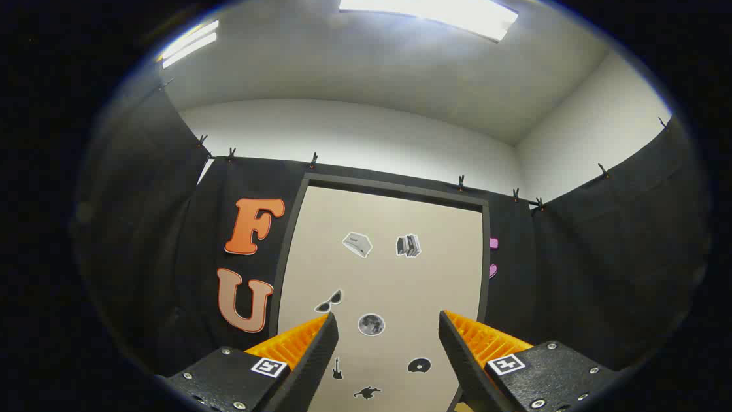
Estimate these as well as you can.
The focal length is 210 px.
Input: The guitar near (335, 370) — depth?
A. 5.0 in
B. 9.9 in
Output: B.
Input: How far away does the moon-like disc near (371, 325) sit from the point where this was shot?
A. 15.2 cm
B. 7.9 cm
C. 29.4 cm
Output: C.
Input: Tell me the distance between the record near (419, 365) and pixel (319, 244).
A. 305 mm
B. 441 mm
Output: A.
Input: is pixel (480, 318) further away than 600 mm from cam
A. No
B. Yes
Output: A.
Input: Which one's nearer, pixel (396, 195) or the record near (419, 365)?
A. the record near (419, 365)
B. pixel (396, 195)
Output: A.
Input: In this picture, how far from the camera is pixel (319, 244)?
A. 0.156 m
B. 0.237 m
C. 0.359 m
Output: C.
